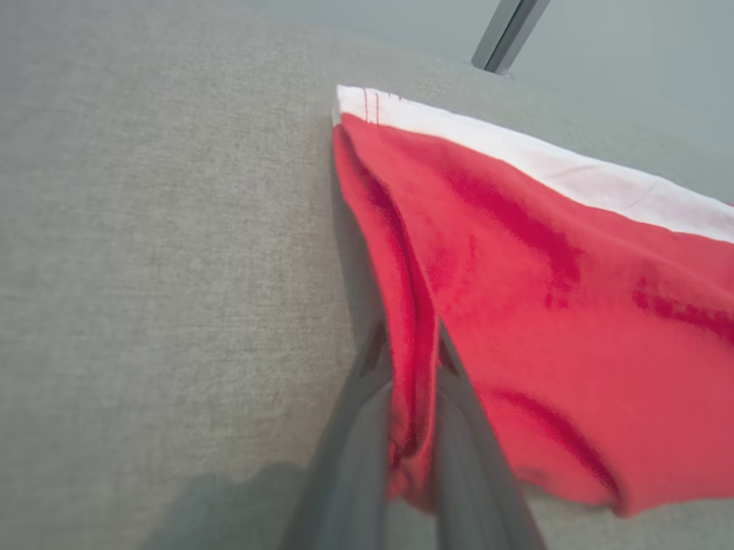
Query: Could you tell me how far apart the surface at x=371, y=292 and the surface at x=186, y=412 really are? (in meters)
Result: about 0.062 m
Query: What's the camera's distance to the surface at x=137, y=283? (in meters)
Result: about 0.109 m
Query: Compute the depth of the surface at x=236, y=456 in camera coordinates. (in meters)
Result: about 0.092 m
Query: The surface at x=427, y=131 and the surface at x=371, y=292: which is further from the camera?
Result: the surface at x=427, y=131
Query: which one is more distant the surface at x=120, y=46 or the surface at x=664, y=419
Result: the surface at x=120, y=46
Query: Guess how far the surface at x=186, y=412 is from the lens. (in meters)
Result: about 0.095 m
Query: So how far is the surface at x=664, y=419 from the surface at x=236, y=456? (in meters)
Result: about 0.141 m
